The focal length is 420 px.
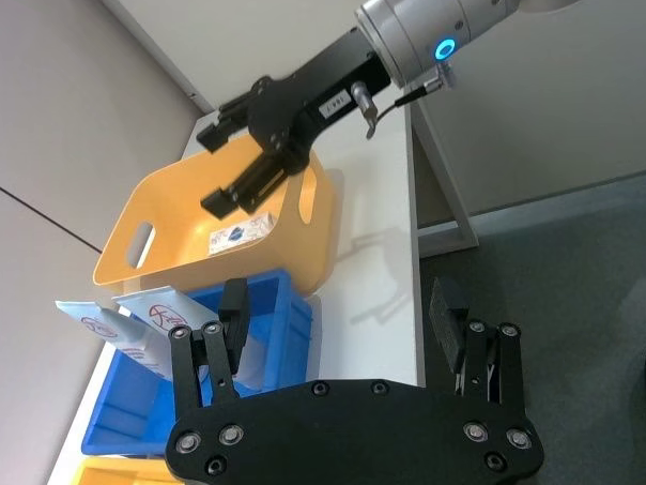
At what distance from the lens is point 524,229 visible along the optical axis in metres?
1.111

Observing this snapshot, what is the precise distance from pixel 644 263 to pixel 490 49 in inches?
23.46

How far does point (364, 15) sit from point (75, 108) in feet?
2.143

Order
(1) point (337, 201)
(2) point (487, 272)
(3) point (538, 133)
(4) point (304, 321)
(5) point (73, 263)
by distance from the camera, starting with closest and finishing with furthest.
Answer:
(4) point (304, 321)
(1) point (337, 201)
(5) point (73, 263)
(3) point (538, 133)
(2) point (487, 272)

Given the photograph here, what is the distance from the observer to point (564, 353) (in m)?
0.879

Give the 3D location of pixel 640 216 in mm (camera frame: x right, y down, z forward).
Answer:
(755, -61, 989)

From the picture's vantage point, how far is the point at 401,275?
0.444m

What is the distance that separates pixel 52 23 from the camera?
695 millimetres

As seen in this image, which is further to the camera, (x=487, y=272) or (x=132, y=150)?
(x=487, y=272)

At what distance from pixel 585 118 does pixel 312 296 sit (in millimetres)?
700

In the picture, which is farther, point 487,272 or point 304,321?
point 487,272

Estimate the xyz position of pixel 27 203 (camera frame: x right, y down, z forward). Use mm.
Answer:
(-464, -60, 655)

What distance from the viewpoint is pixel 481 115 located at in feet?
2.770

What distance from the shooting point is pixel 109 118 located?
0.769 meters

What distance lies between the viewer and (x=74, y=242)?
2.357ft

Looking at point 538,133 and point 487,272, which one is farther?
point 487,272

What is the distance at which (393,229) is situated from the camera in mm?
486

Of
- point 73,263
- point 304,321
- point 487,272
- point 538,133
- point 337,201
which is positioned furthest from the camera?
point 487,272

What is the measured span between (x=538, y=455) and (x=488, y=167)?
3.067 feet

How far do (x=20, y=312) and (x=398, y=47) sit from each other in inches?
25.06

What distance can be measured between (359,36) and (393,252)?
0.255 m

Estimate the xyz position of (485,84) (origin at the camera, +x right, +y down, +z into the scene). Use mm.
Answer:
(306, -299, 791)

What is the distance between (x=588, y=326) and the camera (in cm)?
89.0
